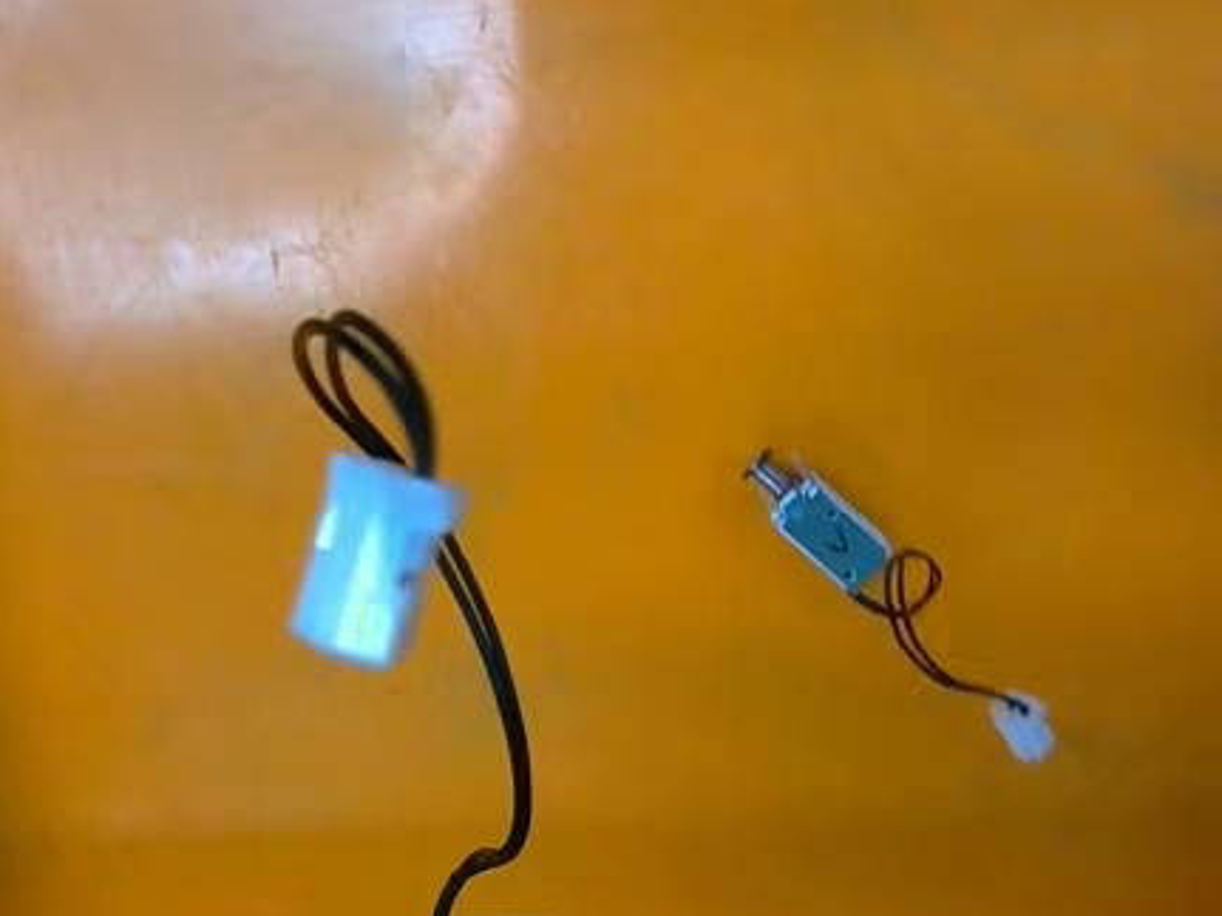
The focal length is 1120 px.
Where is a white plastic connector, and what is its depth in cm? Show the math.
Location: (372, 548)
Endpoints: (314, 542), (423, 582)
Span in the image = √((423 - 314)² + (582 - 542)²) = 116 px
Real span ≈ 2.2 cm
Depth = focal length × real span / span in the image = 1120 × 2.2 / 116 = 21.2 cm
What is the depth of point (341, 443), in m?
0.21
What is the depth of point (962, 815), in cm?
21.4
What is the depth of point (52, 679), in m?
0.23
